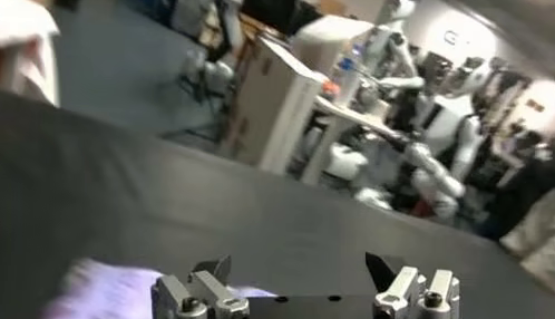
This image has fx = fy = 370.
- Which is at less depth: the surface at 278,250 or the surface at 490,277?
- The surface at 278,250
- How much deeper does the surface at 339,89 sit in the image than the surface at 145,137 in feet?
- 3.2 ft
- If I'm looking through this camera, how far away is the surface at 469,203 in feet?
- 13.4 ft
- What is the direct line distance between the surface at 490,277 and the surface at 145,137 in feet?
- 2.2 ft
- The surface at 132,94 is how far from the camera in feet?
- 9.4 ft
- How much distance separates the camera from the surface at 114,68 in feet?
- 10.5 ft
